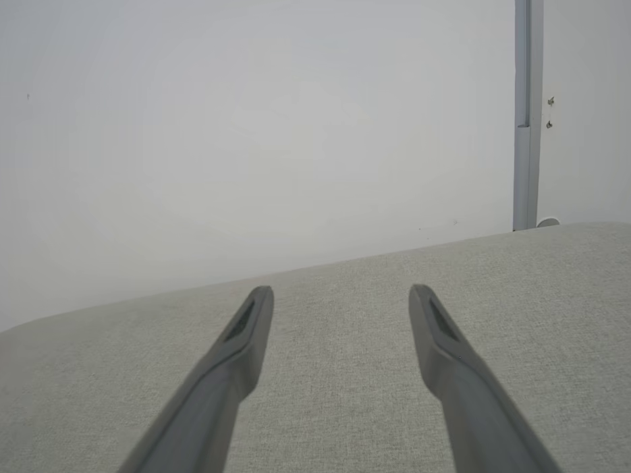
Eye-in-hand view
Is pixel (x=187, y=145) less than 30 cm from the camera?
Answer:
nope
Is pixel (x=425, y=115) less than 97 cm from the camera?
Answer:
yep
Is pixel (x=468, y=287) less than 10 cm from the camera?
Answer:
nope
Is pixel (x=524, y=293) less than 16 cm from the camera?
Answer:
nope
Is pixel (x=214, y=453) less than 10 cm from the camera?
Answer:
yep
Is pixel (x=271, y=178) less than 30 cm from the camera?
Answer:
nope
